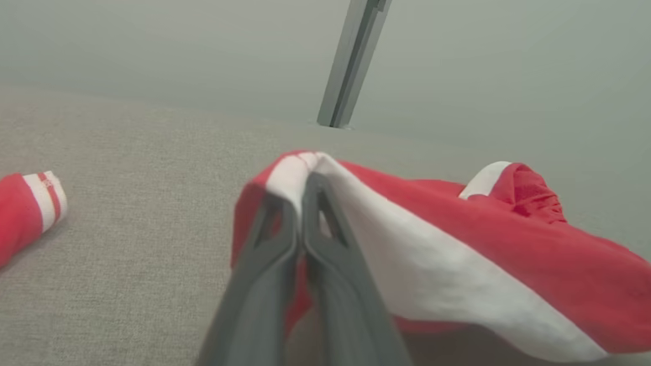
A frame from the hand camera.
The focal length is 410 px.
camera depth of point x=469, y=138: 88 cm
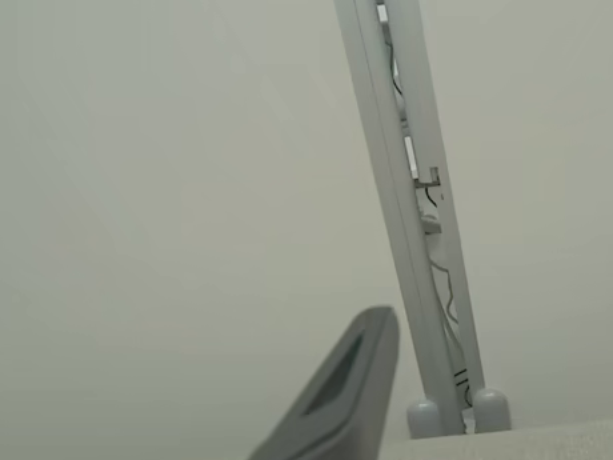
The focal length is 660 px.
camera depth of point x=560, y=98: 59 cm
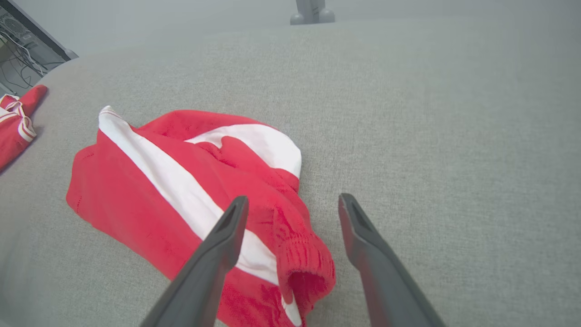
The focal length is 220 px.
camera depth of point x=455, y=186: 18 cm
